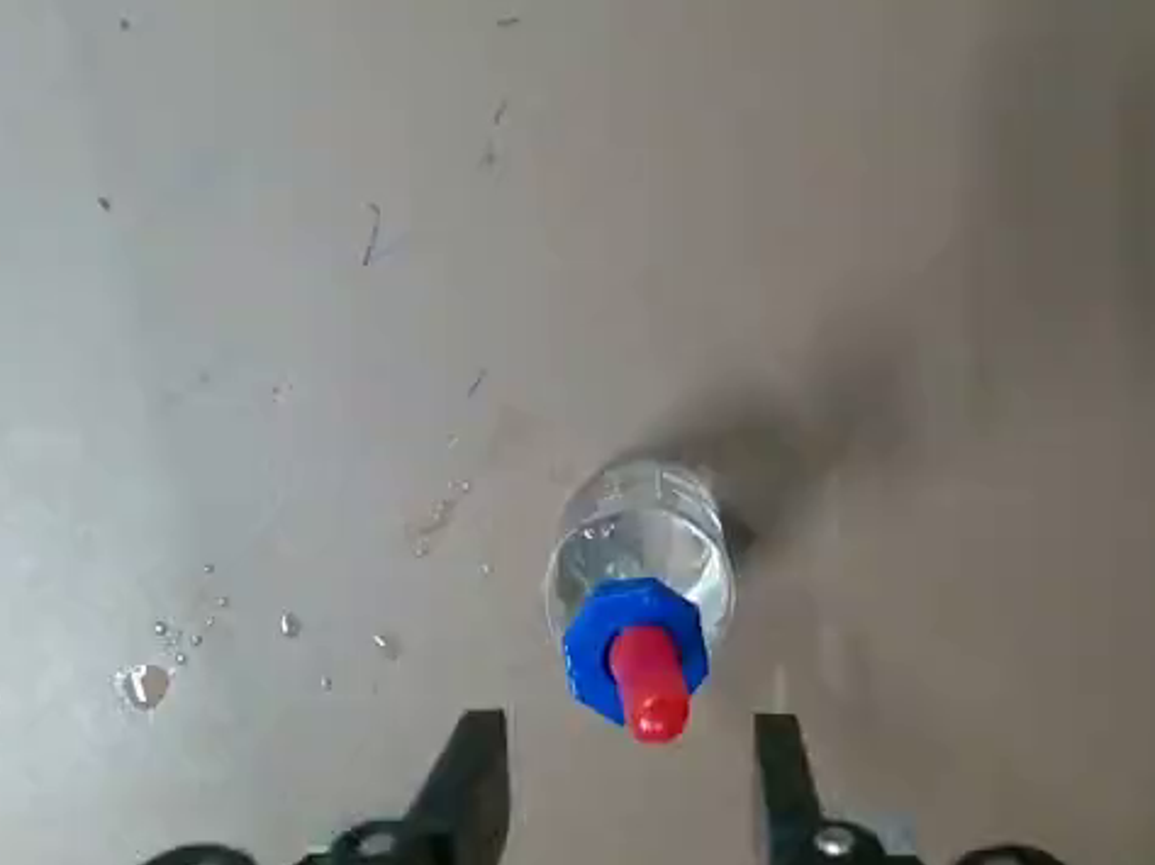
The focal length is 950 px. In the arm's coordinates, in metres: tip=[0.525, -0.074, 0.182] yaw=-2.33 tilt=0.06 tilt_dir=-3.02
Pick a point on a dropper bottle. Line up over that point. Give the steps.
Dropper bottle: pixel (639, 598)
Going straight down, the gripper lands at: (636, 604)
Offset right in the image ≈ 0.001 m
Offset up in the image ≈ 0.001 m
Image right, in the arm's axes = (cos(yaw), sin(yaw)) = (cos(-2.33), sin(-2.33)) = (-0.688, -0.725)
Image up, in the arm's axes = (-sin(yaw), cos(yaw)) = (0.725, -0.688)
Move = offset right * image right + offset up * image up = 0.001 * (-0.688, -0.725) + 0.001 * (0.725, -0.688) = (0.000, -0.001) m
Goal = tip + move = (0.525, -0.074) + (0.000, -0.001) = (0.525, -0.075) m
Length of the move = sqrt(0.000^2 + (-0.001)^2) = 0.001 m
Lined up already (within 0.02 m)? 0.001 < 0.02, so yes
